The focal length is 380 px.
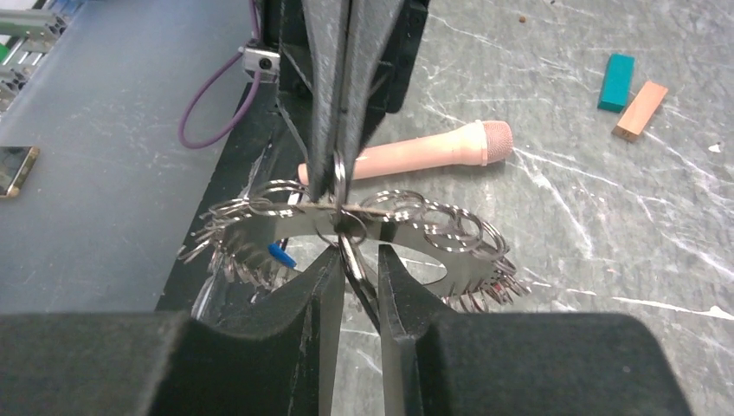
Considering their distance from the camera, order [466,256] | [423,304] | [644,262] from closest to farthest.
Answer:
[423,304], [466,256], [644,262]

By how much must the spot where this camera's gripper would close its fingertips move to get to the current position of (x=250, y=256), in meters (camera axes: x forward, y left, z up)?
(0.008, 0.046, -0.003)

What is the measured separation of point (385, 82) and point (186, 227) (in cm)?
35.7

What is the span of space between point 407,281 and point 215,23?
0.621m

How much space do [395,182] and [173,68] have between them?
1.269 ft

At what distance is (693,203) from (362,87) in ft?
1.365

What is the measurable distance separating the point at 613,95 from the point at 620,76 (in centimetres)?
3.0

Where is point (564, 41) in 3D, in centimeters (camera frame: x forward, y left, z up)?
(48.2, -24.7, 21.3)

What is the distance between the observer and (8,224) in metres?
0.477

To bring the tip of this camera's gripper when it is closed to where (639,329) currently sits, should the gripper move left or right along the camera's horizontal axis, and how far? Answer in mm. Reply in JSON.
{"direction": "right", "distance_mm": 30}

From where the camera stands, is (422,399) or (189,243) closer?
(422,399)

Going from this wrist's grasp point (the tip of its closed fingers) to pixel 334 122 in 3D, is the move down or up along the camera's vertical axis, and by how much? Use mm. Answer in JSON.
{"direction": "up", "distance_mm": 45}

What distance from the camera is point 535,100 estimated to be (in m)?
0.450

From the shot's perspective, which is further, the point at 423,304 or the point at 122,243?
the point at 122,243

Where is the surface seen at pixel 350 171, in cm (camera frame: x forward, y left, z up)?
(12.0, 0.7, 1.1)

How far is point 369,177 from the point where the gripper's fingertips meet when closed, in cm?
28.0

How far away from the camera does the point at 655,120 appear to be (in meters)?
0.418

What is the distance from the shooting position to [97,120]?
0.531 meters

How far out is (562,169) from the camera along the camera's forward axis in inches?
16.14

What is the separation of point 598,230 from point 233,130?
1.450 ft

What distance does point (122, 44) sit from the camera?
0.593 metres

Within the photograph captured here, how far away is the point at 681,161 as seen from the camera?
39.5 centimetres

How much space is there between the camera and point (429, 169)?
0.431 m

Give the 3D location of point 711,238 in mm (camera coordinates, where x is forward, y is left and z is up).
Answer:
(360, -328, -31)

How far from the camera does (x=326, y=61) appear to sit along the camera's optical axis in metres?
0.121

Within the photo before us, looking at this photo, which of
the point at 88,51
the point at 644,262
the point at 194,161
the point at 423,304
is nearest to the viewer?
the point at 423,304

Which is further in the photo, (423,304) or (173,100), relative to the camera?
(173,100)
